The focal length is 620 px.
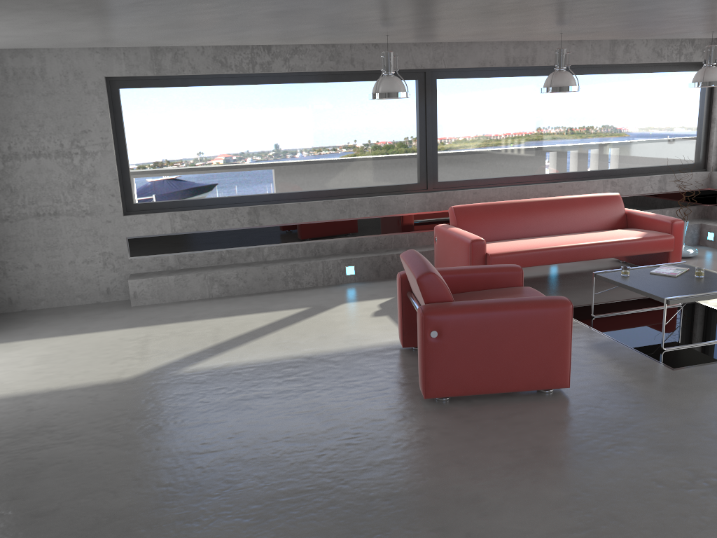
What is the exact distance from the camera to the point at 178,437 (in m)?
3.93

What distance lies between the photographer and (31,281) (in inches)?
270

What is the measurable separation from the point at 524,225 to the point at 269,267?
3006 millimetres

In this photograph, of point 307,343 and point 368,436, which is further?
point 307,343

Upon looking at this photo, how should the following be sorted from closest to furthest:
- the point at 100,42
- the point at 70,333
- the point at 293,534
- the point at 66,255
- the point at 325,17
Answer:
the point at 293,534
the point at 325,17
the point at 100,42
the point at 70,333
the point at 66,255

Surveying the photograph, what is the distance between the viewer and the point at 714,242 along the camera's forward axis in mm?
8391

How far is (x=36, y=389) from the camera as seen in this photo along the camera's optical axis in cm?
477

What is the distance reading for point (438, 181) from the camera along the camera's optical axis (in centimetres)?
796

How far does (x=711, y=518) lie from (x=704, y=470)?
442 mm

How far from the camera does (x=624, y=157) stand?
8.57 m

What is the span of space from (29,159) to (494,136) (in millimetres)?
5468

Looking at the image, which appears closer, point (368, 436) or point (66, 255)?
point (368, 436)

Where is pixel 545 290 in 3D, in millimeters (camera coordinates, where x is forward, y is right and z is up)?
(6783, 2038, -233)

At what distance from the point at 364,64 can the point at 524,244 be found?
9.16 ft

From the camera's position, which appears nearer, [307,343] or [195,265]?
[307,343]

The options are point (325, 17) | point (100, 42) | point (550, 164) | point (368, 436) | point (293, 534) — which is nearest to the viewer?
point (293, 534)

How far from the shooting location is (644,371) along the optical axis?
4.59m

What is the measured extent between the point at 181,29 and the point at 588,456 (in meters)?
4.16

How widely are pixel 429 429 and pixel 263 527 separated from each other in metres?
1.28

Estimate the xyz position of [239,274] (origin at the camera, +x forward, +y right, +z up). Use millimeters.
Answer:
(7101, -1357, -68)

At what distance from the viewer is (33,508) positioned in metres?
3.25

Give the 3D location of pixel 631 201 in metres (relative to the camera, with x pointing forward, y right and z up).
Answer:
(8.58, 3.77, 0.93)

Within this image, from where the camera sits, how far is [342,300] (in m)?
6.73
